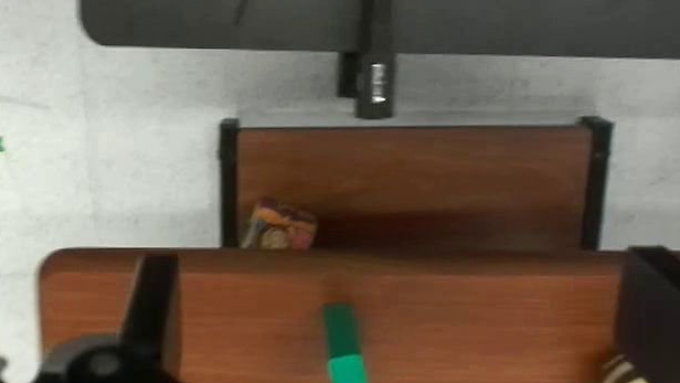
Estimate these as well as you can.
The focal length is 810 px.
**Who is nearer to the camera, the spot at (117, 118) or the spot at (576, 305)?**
The spot at (576, 305).

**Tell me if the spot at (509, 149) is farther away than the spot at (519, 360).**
Yes.

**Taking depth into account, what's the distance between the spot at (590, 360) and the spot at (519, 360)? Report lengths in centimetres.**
3.7 centimeters.

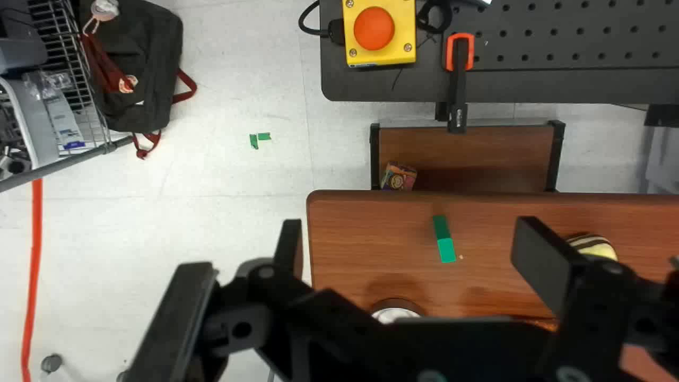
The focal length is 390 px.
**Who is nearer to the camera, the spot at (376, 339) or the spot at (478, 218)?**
The spot at (376, 339).

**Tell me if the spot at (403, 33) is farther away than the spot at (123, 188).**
No.

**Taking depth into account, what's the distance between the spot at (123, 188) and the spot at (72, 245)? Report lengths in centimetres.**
43.0 centimeters.

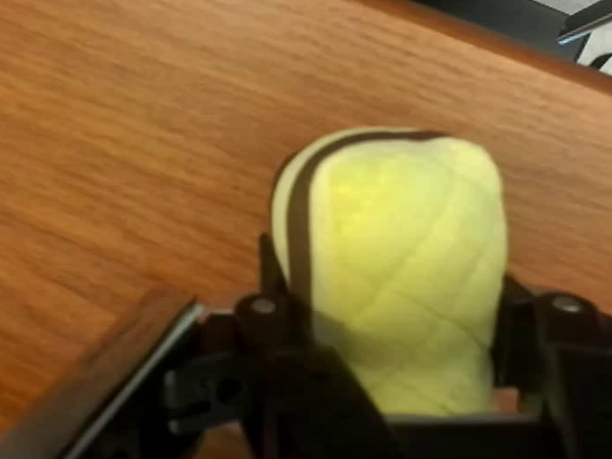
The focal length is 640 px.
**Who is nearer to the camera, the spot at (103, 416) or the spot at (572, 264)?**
The spot at (103, 416).

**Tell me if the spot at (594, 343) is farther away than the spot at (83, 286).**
No.

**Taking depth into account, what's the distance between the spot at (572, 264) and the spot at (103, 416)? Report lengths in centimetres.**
14.1 centimeters.

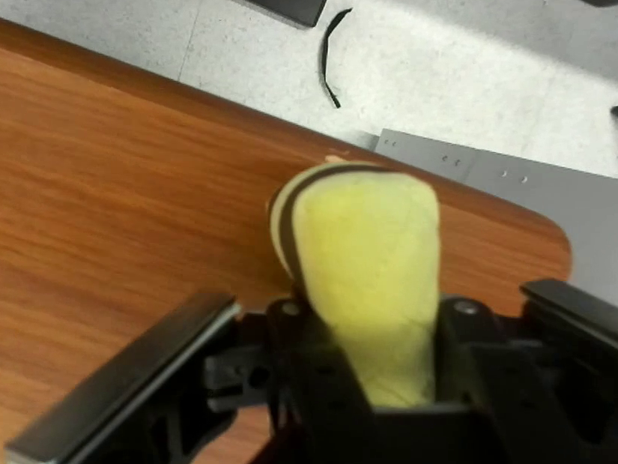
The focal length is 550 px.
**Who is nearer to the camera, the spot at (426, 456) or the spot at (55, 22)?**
The spot at (426, 456).

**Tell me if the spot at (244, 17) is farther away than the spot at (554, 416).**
Yes.

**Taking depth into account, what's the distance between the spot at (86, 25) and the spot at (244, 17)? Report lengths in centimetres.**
25.7 centimeters.

